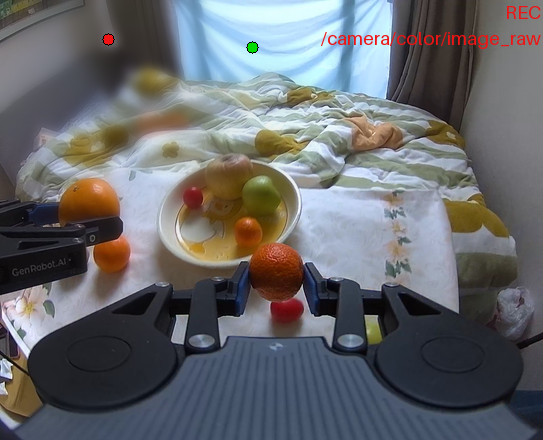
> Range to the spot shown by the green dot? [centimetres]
128.4
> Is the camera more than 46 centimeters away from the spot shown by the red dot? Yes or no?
Yes
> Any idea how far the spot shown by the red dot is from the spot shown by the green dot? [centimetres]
100.6
